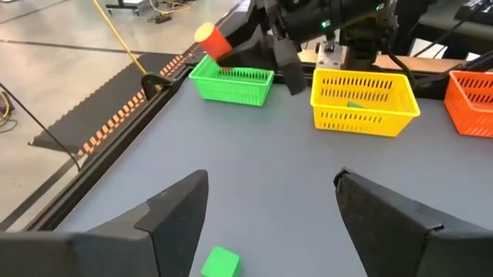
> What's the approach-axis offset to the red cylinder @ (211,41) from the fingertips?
around 0.22 metres
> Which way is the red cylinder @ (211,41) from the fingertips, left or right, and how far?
left by 0.06 metres
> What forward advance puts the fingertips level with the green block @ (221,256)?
around 0.10 metres
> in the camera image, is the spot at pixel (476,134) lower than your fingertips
no
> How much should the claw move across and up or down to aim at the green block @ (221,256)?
left by 0.04 metres, down by 0.14 metres
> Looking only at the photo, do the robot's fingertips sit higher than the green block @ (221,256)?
yes
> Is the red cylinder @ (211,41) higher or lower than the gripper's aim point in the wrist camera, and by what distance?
up by 0.07 metres
